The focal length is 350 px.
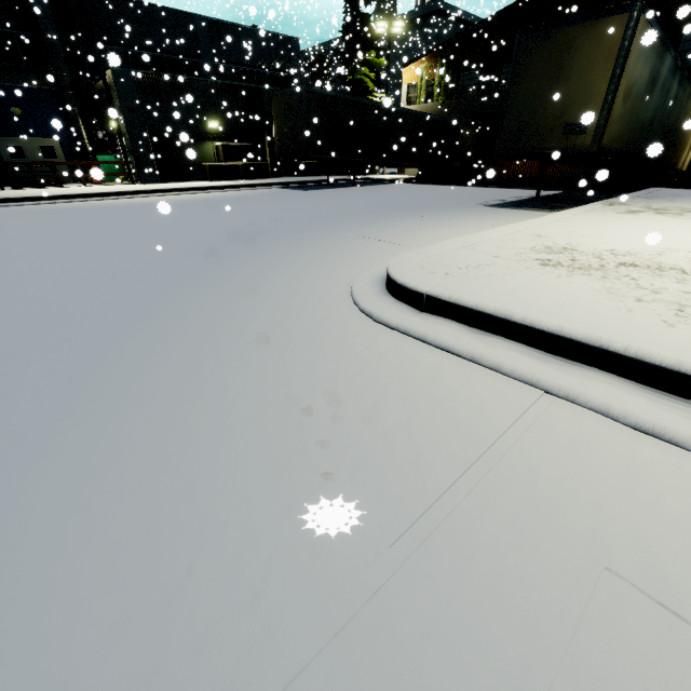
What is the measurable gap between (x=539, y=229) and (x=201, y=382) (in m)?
5.91

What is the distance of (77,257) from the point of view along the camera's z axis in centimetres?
559

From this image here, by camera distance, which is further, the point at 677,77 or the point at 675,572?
the point at 677,77

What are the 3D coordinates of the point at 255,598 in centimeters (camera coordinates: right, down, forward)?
(-32, 89, 121)

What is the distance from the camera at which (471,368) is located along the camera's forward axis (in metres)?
2.51

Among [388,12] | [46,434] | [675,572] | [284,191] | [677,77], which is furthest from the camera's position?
[388,12]

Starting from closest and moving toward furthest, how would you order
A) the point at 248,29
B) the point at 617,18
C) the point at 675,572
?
the point at 675,572, the point at 617,18, the point at 248,29

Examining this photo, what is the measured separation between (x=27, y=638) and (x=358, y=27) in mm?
34501

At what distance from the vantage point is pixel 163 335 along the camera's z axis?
121 inches

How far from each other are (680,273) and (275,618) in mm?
4696

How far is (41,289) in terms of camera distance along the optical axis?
4.16 metres

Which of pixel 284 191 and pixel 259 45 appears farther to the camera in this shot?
pixel 259 45

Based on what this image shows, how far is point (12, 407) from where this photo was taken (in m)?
2.18

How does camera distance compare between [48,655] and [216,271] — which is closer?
[48,655]

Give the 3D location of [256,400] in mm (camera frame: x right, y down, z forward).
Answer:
(-572, 350, 2219)

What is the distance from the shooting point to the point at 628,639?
1097 mm

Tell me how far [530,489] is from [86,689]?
5.72 ft

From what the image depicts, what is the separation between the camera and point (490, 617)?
1.16 metres

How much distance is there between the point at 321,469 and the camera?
1715mm

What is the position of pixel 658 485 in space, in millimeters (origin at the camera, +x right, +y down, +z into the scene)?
(1452, 650, 1605)

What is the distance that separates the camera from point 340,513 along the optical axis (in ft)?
2.59

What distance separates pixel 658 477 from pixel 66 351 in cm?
398

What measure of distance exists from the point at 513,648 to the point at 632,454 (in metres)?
1.23
